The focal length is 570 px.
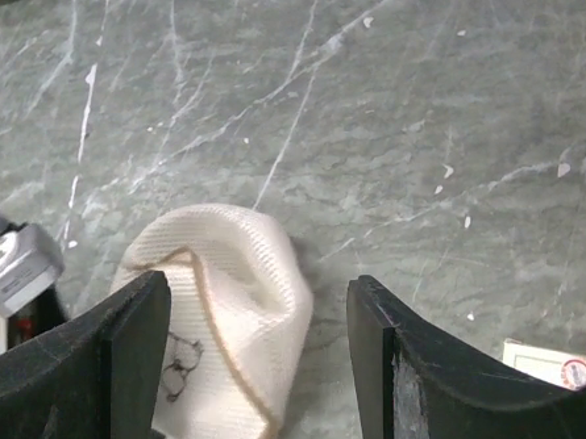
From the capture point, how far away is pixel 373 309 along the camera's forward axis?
112 mm

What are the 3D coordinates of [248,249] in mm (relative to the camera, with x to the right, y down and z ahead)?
(-32, 21, 401)

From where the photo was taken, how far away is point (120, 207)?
0.493 m

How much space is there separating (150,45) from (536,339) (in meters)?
0.409

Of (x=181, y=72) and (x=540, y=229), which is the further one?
(x=181, y=72)

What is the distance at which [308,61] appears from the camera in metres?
0.481

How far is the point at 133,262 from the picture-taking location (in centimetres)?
44.4

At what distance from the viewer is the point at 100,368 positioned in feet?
0.296

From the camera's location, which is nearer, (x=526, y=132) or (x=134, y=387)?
(x=134, y=387)

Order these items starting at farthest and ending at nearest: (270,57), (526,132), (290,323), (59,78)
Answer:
1. (59,78)
2. (270,57)
3. (526,132)
4. (290,323)

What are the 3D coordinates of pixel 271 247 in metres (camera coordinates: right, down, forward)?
(-0.015, 0.020, 0.397)

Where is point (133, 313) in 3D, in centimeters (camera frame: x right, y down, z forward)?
(-3.1, 1.8, 11.1)

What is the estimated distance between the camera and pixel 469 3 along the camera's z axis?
45.7 centimetres

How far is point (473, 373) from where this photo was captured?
0.268ft

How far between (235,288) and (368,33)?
0.240 m

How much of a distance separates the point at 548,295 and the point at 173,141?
1.050 ft

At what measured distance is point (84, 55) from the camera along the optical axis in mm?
546

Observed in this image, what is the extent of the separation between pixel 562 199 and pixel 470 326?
0.110m

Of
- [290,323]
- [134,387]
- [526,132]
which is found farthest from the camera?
[526,132]

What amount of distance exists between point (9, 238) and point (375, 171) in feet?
0.854

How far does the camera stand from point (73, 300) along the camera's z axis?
48.2 cm

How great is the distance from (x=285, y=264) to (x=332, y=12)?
0.232 metres

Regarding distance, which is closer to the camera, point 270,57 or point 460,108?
point 460,108
